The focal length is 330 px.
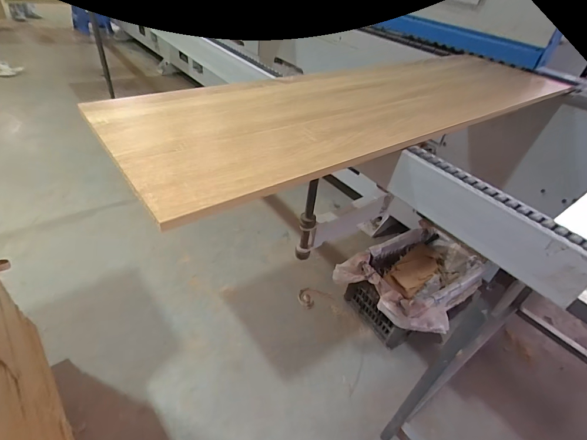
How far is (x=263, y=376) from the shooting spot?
1136 millimetres

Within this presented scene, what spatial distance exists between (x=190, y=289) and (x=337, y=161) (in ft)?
3.416

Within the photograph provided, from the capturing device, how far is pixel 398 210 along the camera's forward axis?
160.7 cm

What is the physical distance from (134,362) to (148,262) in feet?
1.395

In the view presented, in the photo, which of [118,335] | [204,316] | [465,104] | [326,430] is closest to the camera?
[465,104]

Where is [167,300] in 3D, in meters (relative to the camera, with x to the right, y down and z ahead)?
(-0.486, 0.312, 1.277)

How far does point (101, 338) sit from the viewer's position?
112.6 cm

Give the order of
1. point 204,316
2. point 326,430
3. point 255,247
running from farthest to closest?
point 255,247 > point 204,316 > point 326,430

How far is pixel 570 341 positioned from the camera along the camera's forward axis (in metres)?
1.166

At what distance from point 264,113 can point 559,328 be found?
1.314 meters

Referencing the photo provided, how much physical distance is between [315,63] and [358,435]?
5.058 feet

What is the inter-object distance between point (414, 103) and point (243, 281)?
981 mm

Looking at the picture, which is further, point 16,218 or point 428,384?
point 16,218

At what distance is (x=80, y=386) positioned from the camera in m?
1.015

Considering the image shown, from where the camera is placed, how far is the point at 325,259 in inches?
60.77

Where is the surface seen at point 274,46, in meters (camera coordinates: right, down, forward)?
(-0.102, -0.925, 1.814)

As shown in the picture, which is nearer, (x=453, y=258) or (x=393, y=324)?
(x=393, y=324)

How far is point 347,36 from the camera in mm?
1468

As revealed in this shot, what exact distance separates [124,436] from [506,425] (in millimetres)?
1160

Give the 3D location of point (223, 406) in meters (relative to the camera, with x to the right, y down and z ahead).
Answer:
(-0.223, 0.596, 1.044)

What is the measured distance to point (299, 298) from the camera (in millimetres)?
1396

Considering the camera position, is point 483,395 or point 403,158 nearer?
point 403,158

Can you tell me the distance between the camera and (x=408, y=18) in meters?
1.215
